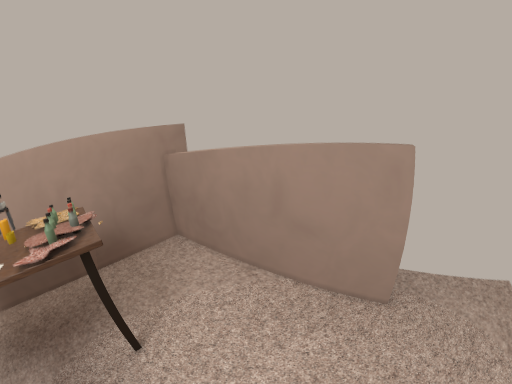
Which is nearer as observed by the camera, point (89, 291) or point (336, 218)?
point (336, 218)

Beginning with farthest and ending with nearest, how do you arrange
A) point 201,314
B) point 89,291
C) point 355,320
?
point 89,291 → point 201,314 → point 355,320

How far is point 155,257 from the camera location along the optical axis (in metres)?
1.947

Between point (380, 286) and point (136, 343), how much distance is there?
4.994 ft

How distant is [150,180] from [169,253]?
0.832m

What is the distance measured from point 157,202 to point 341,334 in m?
2.190

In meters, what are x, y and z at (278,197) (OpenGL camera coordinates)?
(0.150, -0.037, -1.392)

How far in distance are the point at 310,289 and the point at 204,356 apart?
85.7 cm

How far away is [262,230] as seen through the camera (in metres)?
1.561

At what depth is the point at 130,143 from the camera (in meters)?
1.895

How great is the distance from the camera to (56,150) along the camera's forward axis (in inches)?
49.89

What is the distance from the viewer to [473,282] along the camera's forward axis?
0.876 meters

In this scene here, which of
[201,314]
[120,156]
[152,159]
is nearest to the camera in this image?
[201,314]

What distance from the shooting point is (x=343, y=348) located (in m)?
0.830

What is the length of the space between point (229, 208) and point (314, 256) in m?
0.792

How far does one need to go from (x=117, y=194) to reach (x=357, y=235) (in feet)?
7.098

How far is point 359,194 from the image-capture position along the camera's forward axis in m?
1.046

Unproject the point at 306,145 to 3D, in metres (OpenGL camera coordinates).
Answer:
(0.293, 0.270, -1.170)

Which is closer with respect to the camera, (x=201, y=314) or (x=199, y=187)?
(x=201, y=314)

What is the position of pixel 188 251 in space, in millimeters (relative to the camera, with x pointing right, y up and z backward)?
(-709, -625, -2058)

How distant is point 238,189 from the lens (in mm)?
1605

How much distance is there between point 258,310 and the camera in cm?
122.1

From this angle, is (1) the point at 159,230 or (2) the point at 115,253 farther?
(1) the point at 159,230
